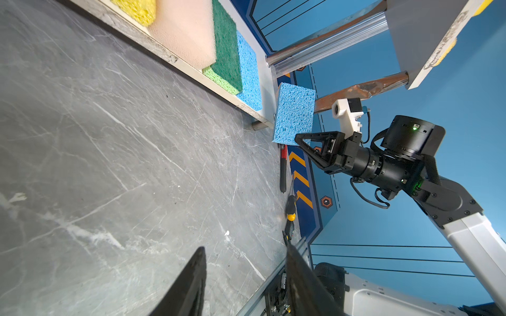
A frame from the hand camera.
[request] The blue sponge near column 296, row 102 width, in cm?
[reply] ~8 cm
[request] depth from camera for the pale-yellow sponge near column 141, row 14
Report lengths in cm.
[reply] ~15 cm
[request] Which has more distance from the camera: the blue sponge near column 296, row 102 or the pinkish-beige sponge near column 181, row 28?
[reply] the blue sponge
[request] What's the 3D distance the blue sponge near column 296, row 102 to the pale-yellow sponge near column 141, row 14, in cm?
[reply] ~31 cm
